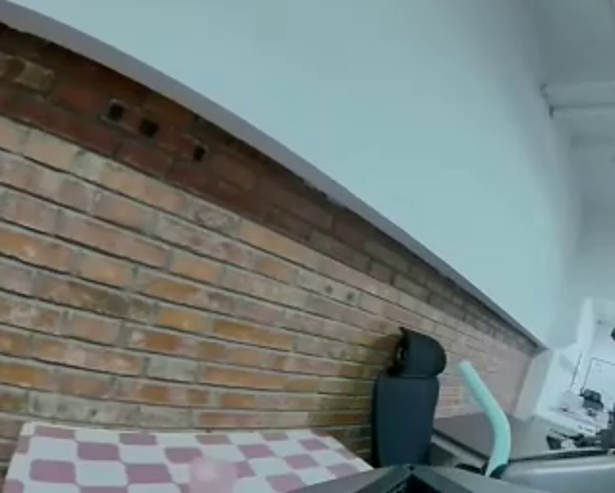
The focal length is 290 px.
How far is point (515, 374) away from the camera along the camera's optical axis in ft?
6.024

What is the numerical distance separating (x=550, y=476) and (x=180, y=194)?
73.6cm

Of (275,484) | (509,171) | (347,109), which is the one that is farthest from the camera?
(509,171)

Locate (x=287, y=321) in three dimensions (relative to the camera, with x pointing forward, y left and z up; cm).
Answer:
(79.8, 6.0, -20.1)

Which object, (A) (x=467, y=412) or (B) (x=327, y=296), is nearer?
(B) (x=327, y=296)

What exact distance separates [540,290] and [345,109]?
185.0 cm

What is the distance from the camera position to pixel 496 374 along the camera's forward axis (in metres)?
1.591

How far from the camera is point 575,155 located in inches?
73.15

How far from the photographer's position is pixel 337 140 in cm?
69.2

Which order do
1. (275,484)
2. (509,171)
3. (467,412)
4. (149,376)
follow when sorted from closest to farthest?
1. (275,484)
2. (149,376)
3. (509,171)
4. (467,412)

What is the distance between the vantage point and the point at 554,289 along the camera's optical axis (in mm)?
1806

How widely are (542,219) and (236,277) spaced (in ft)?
5.910

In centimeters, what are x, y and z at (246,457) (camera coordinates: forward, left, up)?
(60.2, 17.7, -47.9)

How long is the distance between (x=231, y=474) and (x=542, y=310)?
7.438 ft

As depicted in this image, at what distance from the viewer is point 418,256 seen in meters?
1.060

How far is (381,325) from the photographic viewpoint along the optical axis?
3.215 feet

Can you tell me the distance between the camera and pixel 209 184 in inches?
27.46

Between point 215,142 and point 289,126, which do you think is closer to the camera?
point 289,126

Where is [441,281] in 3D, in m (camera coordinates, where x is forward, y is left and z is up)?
(1.152, -0.565, -0.134)

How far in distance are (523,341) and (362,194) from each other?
2115 millimetres

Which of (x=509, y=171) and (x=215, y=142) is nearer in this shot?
(x=215, y=142)

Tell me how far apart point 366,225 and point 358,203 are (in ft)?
0.550

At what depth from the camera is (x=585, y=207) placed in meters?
2.240
